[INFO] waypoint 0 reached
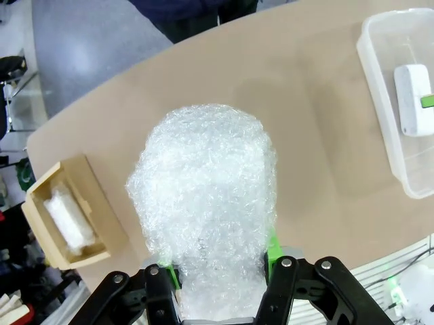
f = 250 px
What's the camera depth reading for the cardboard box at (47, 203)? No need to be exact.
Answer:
539 millimeters
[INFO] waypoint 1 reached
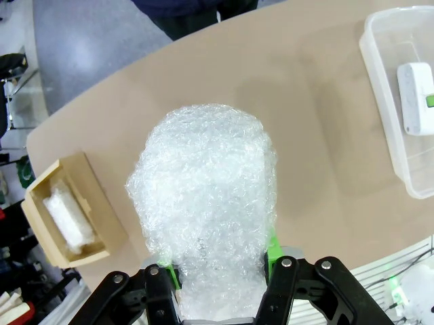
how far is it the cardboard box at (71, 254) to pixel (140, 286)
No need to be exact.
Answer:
612 millimeters
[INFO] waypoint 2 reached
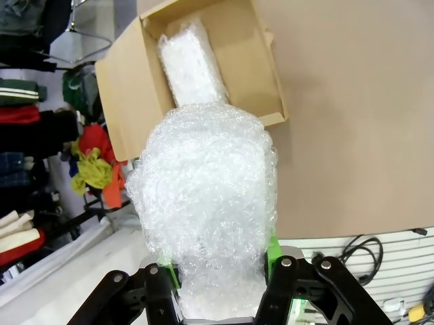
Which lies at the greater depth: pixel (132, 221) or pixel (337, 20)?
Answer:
Pixel (132, 221)
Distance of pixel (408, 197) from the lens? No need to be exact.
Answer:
356 millimeters
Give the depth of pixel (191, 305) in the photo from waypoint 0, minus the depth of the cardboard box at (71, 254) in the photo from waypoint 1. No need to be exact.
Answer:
-427 millimeters
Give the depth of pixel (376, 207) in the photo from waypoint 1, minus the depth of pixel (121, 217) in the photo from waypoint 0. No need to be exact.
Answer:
-125 millimeters
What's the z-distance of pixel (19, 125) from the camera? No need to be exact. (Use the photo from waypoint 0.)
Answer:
1693 millimeters
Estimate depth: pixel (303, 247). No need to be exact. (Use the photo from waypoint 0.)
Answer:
497 millimeters
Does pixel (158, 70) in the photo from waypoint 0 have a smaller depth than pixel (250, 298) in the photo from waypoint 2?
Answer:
No
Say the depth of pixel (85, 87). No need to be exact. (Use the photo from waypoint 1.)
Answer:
1480 millimeters
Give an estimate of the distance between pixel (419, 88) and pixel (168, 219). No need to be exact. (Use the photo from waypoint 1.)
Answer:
454 millimeters
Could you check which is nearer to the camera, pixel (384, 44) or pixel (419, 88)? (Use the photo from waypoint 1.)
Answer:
Pixel (419, 88)
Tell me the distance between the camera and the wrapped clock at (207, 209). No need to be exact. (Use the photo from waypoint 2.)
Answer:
106 millimeters
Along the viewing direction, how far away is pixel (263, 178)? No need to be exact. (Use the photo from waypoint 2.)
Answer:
106 millimeters
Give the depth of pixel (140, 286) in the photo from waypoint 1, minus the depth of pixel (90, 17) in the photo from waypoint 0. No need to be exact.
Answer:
-1293 millimeters
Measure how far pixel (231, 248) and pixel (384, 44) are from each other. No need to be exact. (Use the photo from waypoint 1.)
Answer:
498 millimeters
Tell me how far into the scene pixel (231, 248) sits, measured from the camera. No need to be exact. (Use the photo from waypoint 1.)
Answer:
112 millimeters
